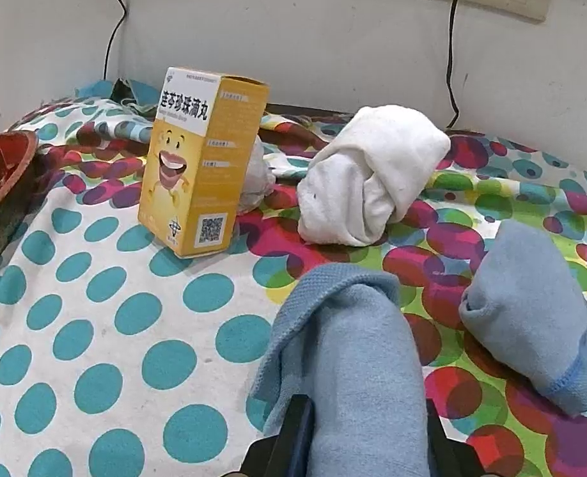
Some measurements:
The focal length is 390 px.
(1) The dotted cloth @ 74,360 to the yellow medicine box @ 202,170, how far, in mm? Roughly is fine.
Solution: 104 millimeters
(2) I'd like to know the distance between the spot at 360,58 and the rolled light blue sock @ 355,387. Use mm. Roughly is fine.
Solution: 302 millimeters
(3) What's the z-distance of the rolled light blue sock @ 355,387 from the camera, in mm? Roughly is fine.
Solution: 91 millimeters
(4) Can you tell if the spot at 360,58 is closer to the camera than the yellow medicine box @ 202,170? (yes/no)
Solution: no
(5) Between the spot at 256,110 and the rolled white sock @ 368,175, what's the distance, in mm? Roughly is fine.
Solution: 61 millimeters
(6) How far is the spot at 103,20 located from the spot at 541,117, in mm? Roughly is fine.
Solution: 498 millimeters
